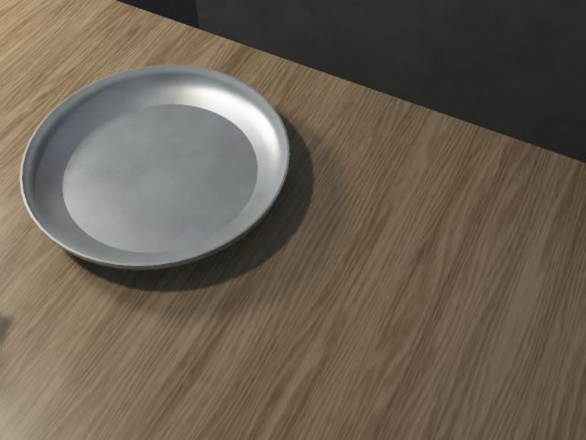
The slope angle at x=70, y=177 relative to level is 0°.
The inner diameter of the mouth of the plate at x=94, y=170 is 22 centimeters.
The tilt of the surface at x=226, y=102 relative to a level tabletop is 28°.
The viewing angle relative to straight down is 37°.
